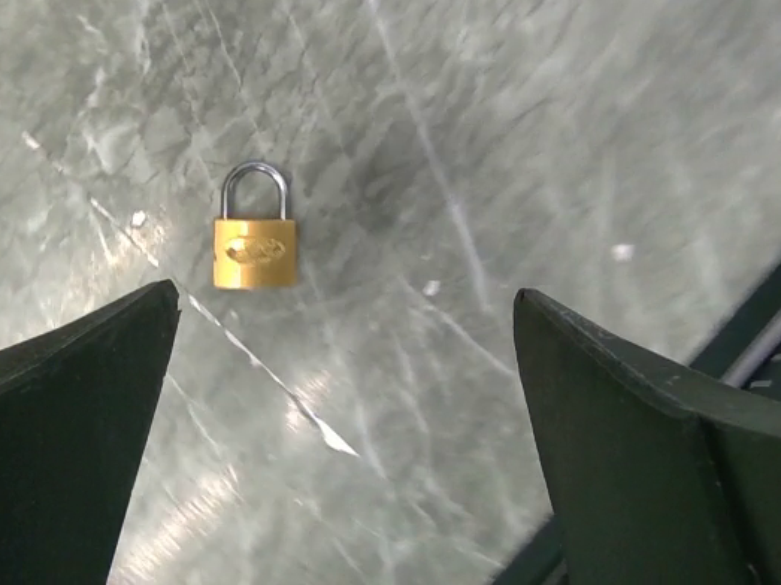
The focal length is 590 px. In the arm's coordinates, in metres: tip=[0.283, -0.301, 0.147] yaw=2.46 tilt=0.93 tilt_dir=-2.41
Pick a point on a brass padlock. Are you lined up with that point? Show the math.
Brass padlock: pixel (254, 249)
Spot straight below the gripper: (301, 275)
Gap right in the picture ≈ -0.022 m
Gap up in the picture ≈ 0.012 m
Picture right, in the arm's axes = (cos(yaw), sin(yaw)) = (cos(2.46), sin(2.46)) = (-0.777, 0.630)
Picture up, in the arm's axes = (-sin(yaw), cos(yaw)) = (-0.630, -0.777)
Move = gap right × picture right + gap up × picture up = -0.022 × (-0.777, 0.630) + 0.012 × (-0.630, -0.777) = (0.010, -0.023) m
Goal = tip + move = (0.283, -0.301) + (0.010, -0.023) = (0.293, -0.324) m
Length of the move = √(0.010² + (-0.023)²) = 0.025 m
Lined up (within 0.02 m)? 0.025 ≥ 0.02, so no
